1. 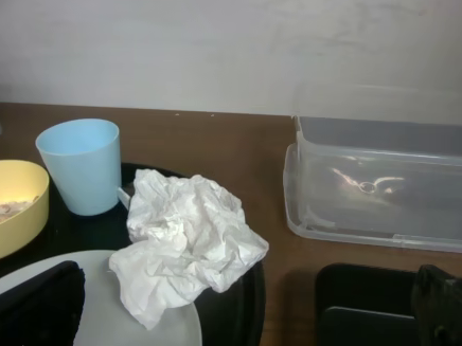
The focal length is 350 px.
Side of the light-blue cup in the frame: left.
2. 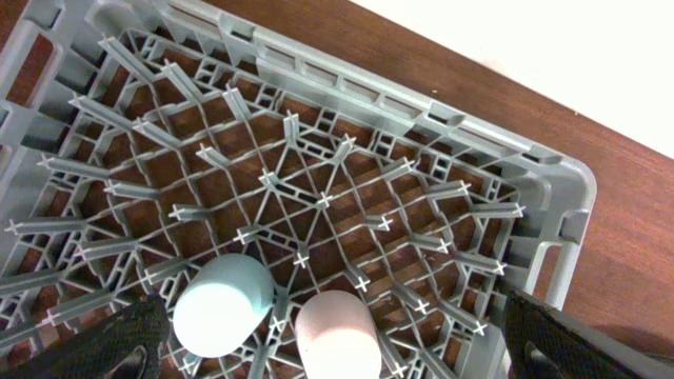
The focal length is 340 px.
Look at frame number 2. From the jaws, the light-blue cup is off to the left as seen in the photo.
